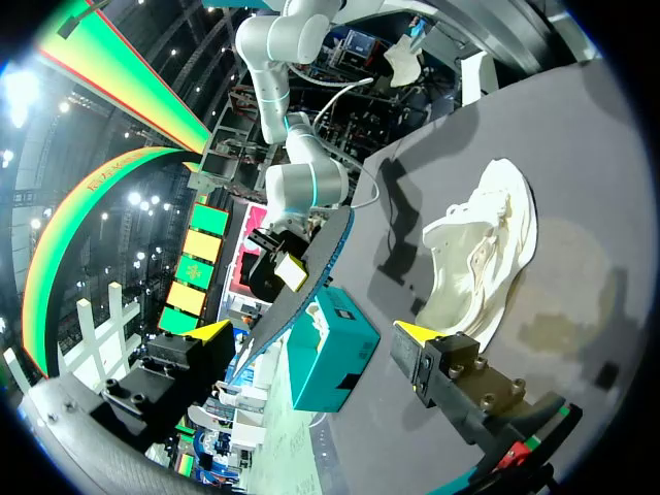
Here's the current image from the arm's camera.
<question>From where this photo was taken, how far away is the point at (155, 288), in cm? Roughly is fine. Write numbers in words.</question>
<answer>five hundred forty-three centimetres</answer>
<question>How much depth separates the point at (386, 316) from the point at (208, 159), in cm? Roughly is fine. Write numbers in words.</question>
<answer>one hundred sixty-four centimetres</answer>
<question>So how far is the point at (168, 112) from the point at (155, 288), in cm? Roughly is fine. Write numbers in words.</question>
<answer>five hundred twenty-three centimetres</answer>
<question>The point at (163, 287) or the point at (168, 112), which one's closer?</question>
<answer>the point at (168, 112)</answer>
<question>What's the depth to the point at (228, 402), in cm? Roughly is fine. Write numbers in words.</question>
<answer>four hundred thirty-seven centimetres</answer>
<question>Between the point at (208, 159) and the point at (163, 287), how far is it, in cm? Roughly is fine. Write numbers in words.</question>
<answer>five hundred ninety-four centimetres</answer>
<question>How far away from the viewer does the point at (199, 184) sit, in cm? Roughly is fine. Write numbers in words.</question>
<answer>five hundred sixty-seven centimetres</answer>
